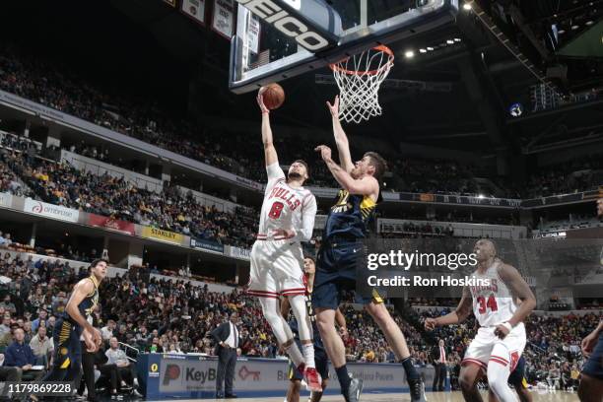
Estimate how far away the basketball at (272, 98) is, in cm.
607.0
